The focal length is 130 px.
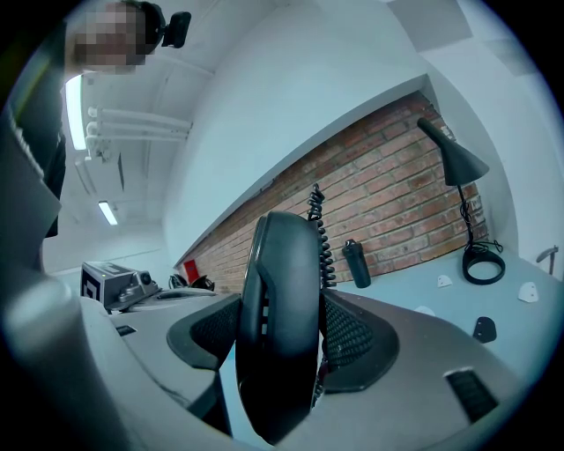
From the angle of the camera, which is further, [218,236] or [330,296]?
[218,236]

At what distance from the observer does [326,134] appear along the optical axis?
0.484 m

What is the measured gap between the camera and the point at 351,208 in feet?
1.799

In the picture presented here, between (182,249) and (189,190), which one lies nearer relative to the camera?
(189,190)

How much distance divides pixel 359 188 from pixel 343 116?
0.301 meters

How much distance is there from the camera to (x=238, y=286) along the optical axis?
1206 millimetres

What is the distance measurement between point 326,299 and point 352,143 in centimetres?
65.4

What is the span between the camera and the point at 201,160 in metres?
1.108

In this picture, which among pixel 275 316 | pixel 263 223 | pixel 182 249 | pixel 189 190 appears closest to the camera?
pixel 275 316

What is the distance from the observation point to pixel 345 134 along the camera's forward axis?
50.9 cm

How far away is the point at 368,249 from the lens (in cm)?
51.9

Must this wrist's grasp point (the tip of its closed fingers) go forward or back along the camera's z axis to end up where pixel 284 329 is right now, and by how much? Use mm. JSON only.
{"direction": "back", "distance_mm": 33}

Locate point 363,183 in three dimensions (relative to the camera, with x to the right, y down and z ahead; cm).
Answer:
(35.4, -17.1, 50.3)

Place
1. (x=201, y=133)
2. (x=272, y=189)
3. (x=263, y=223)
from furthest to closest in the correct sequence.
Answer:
(x=201, y=133)
(x=272, y=189)
(x=263, y=223)

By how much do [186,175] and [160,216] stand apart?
3.318 m

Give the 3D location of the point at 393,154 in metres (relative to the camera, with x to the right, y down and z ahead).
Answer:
(0.459, -0.281, 0.408)

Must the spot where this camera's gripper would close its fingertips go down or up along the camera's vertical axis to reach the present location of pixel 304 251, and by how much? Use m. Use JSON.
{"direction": "up", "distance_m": 0.032}

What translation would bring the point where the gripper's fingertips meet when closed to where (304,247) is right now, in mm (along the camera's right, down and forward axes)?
(25, -35, -9)

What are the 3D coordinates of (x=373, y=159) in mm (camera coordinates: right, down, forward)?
(389, -269, 462)

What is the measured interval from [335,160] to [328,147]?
77 millimetres

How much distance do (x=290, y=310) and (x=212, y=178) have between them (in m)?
1.147

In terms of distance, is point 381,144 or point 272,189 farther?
point 272,189

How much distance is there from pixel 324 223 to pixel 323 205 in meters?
0.086

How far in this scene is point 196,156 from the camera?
119.0 centimetres

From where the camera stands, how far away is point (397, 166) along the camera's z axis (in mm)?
407

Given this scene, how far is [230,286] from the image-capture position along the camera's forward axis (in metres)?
1.315

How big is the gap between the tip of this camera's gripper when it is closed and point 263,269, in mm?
30
